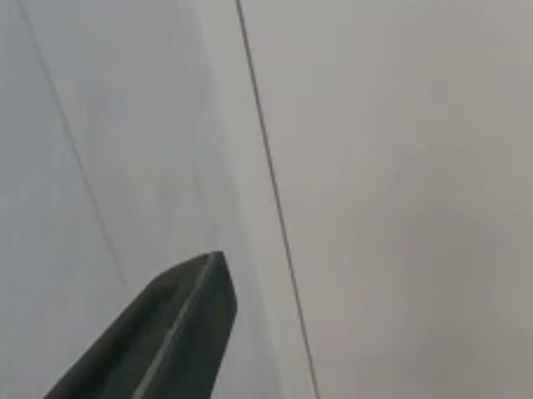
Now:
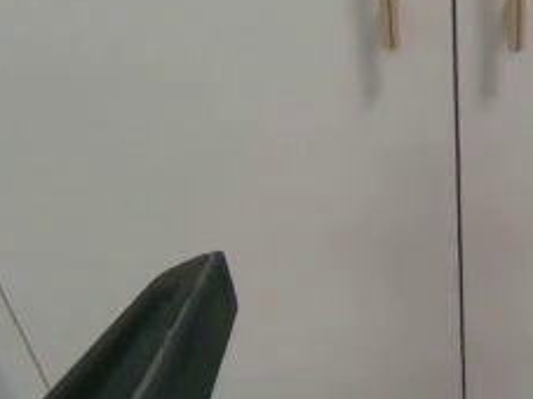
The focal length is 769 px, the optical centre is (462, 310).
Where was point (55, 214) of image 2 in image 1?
[359, 168]
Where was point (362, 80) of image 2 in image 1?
out of view
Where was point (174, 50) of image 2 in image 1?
[511, 12]
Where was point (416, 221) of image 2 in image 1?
out of view
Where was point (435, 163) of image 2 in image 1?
out of view
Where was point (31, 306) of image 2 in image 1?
[313, 256]
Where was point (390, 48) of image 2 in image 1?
out of view
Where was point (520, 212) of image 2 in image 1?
out of view
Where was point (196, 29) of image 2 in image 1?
out of view
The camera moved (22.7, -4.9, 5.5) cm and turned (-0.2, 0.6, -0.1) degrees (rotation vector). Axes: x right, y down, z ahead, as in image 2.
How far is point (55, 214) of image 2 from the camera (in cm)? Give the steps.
In image 1: (359, 168)
Lens distortion: small
Corrected for the turn = (359, 168) rotated by (0.2, -0.6, 0.1) degrees = (351, 165)
Disparity in x = 351 − 55 = 296 px
Pixels from centre = 351 − 462 = -111 px
Depth = (focal length × move right − pixels from centre × move ahead) ÷ disparity = (769 × 22.7 − (-111) × 5.5) ÷ 296 = (17456.3 − (-610.5)) ÷ 296 = 18066.8 ÷ 296 = 61.0 cm
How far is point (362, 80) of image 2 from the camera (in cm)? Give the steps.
In image 1: out of view, so can't triangulate
Depth by eye ≈ 52.9 cm
